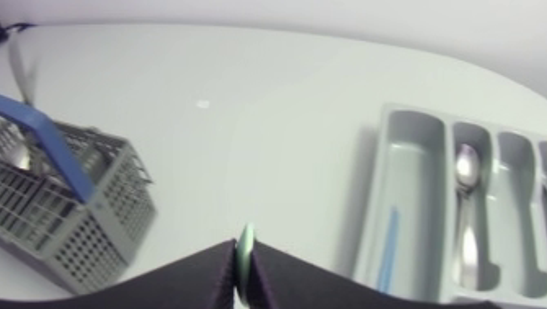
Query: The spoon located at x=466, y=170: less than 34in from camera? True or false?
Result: True
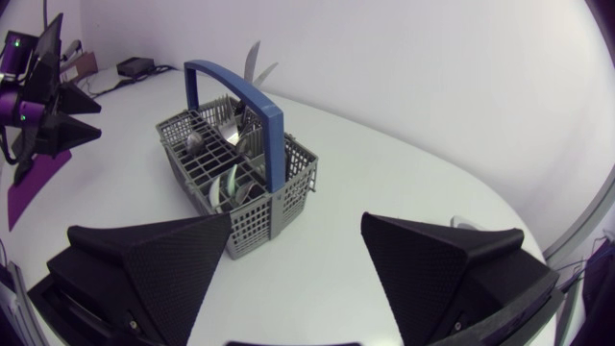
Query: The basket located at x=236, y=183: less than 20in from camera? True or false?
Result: True
